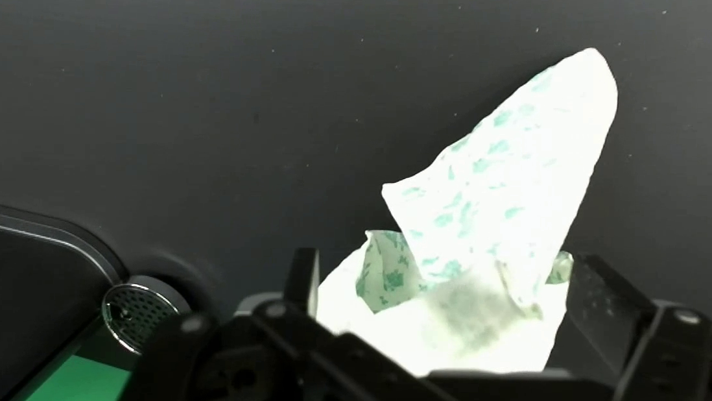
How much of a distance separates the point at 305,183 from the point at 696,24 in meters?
0.278

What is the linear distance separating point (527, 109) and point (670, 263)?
186mm

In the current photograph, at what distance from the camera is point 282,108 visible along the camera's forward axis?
14.26 inches

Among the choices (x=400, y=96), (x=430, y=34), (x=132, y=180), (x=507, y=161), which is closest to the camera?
(x=507, y=161)

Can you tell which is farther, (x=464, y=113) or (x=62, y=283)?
(x=62, y=283)

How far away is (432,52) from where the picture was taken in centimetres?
32.2

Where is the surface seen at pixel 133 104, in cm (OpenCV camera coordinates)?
(-18.0, -7.7, 38.9)

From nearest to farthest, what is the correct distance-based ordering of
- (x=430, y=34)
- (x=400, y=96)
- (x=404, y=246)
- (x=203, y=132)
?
1. (x=430, y=34)
2. (x=400, y=96)
3. (x=404, y=246)
4. (x=203, y=132)

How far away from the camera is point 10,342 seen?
39.5 cm

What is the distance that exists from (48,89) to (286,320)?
0.394 m

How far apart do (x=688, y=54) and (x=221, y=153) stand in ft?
1.089

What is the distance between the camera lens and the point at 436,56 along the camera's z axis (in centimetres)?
32.3

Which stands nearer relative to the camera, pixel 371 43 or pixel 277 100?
pixel 371 43

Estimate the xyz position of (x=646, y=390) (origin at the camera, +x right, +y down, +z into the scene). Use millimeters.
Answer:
(51, 33, 82)

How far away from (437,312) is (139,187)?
314 mm

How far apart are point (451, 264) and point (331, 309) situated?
7.9 cm

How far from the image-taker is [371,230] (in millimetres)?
364

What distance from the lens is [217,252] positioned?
439 mm

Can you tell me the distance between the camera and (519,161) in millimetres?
255

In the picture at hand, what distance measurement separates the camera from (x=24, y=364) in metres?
0.387

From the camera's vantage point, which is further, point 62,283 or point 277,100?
point 62,283

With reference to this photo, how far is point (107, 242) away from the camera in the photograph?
1.524 ft

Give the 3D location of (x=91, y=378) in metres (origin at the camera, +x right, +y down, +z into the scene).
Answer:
(-0.302, 0.204, 0.539)
